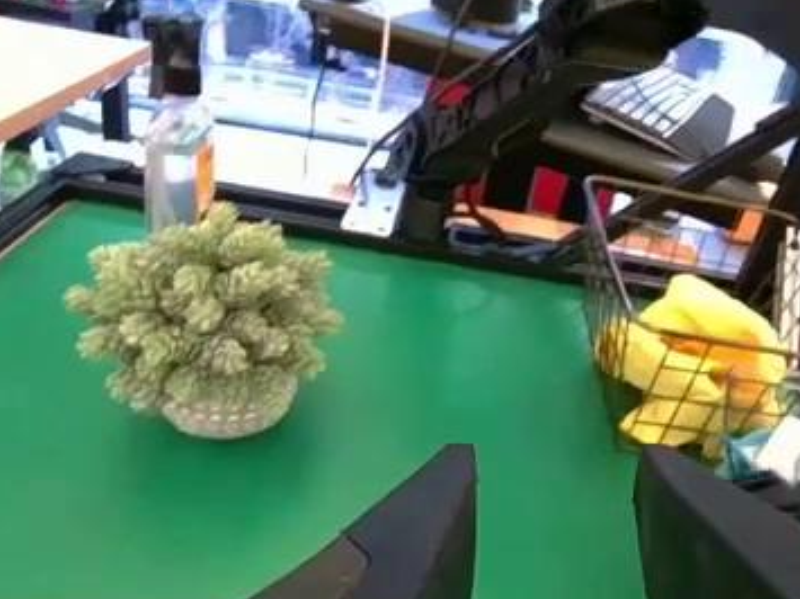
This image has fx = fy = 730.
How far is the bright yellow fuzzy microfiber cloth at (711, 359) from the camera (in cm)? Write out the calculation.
True size ≈ 13.6 cm
Endpoints: (620, 428), (764, 320)
Size in pixels = √((764 − 620)² + (428 − 320)²) = 180 px
Depth = focal length × true size ÷ size in pixels = 730 × 13.6 ÷ 180 = 55.2 cm
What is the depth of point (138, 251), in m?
0.420
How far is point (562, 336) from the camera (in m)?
0.685
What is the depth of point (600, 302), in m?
0.673
